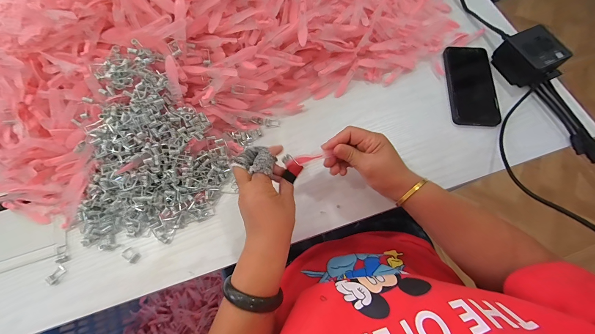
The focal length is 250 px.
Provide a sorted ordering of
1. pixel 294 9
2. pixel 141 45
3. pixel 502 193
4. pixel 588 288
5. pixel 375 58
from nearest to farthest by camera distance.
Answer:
1. pixel 588 288
2. pixel 141 45
3. pixel 294 9
4. pixel 375 58
5. pixel 502 193

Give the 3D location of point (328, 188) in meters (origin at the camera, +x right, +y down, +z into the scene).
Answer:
(0.048, 0.033, 0.396)

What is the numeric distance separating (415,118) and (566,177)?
1.376 meters

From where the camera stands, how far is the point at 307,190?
0.393 meters

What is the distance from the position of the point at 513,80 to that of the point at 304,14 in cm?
39.1

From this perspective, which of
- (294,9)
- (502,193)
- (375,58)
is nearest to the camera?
(294,9)

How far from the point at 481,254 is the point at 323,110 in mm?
306

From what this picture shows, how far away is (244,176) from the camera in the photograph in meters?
0.302

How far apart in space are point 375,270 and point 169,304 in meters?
0.846

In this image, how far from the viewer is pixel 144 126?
350 mm

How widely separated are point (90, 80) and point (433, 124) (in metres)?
0.528

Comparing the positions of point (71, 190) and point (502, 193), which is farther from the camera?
point (502, 193)

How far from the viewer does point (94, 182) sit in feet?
1.217

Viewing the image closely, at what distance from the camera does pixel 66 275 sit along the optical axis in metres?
0.363

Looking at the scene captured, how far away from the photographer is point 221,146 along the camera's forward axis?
38.9cm

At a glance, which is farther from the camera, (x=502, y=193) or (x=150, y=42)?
(x=502, y=193)

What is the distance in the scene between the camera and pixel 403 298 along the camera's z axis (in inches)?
10.54

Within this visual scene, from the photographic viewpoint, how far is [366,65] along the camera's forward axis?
45.7 cm

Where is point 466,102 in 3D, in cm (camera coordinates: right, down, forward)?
(30.3, -11.6, 45.7)

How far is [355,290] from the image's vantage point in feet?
0.957

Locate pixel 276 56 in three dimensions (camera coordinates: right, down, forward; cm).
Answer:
(-3.4, -18.2, 41.9)

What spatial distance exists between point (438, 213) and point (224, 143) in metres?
0.318

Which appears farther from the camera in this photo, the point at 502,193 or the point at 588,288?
the point at 502,193
